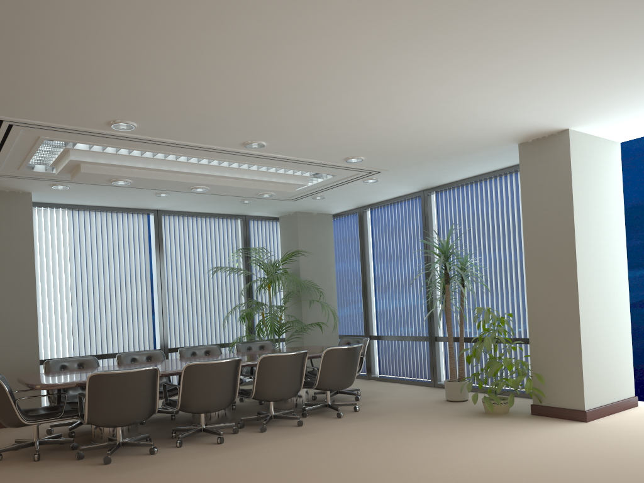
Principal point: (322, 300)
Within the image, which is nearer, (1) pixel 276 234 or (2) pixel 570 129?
(2) pixel 570 129

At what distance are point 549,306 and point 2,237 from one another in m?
6.72

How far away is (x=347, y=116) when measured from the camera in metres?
5.03

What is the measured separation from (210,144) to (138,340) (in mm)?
4326

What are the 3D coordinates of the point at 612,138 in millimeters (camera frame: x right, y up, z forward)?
(3259, 1813, 6213)

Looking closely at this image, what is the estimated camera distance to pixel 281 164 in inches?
259

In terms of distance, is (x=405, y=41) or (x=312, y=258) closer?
(x=405, y=41)

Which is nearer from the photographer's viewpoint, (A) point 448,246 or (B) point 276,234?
(A) point 448,246

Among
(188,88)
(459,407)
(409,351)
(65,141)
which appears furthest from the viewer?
(409,351)

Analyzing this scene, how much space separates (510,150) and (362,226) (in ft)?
11.8

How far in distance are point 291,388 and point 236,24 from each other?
3889 millimetres

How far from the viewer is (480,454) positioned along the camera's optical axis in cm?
474

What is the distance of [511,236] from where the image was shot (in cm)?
745

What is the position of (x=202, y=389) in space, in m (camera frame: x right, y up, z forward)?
(-1.19, -0.89, 5.52)

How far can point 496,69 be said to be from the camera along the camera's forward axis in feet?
13.6

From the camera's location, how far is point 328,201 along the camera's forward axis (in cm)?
908

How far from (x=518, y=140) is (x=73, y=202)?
6.13 m

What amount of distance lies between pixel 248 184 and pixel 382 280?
11.4 feet

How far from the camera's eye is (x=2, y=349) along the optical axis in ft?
23.2

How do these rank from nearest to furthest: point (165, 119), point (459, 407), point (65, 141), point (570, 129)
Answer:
point (165, 119) → point (65, 141) → point (570, 129) → point (459, 407)

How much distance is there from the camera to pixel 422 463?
4555 mm

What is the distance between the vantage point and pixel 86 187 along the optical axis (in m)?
7.20

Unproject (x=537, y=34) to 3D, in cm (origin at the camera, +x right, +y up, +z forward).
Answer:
(141, 174, 363)
